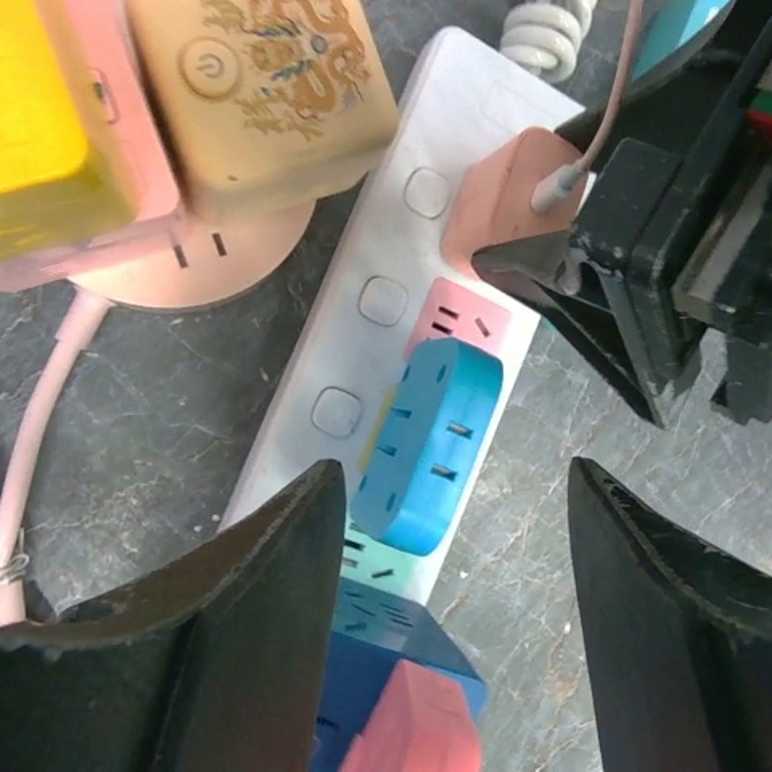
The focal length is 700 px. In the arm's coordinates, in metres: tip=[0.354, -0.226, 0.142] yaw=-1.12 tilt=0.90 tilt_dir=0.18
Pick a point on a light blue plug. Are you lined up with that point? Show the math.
Light blue plug: pixel (435, 427)
Spot straight below the gripper: (386, 445)
Error right in the image: about 0.011 m
Error up in the image: about 0.006 m
Image right, in the arm's axes = (cos(yaw), sin(yaw)) = (cos(-1.12), sin(-1.12)) = (0.436, -0.900)
Image up, in the arm's axes = (-sin(yaw), cos(yaw)) = (0.900, 0.436)
Move = error right * image right + error up * image up = 0.011 * (0.436, -0.900) + 0.006 * (0.900, 0.436) = (0.010, -0.007) m
Target = tip + move = (0.354, -0.226) + (0.010, -0.007) = (0.364, -0.233) m
Distance to move = sqrt(0.010^2 + (-0.007)^2) = 0.012 m
Lined up (within 0.02 m)? 0.012 < 0.02, so yes
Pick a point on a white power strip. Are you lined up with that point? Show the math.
White power strip: pixel (473, 100)
Spot straight below the gripper: (386, 445)
Error right in the image: about 0.040 m
Error up in the image: about 0.119 m
Image right, in the arm's axes = (cos(yaw), sin(yaw)) = (cos(-1.12), sin(-1.12)) = (0.436, -0.900)
Image up, in the arm's axes = (-sin(yaw), cos(yaw)) = (0.900, 0.436)
Move = error right * image right + error up * image up = 0.040 * (0.436, -0.900) + 0.119 * (0.900, 0.436) = (0.125, 0.016) m
Target = tip + move = (0.354, -0.226) + (0.125, 0.016) = (0.479, -0.210) m
Distance to move = sqrt(0.125^2 + 0.016^2) = 0.126 m
Lined up (within 0.02 m)? 0.126 >= 0.02, so no
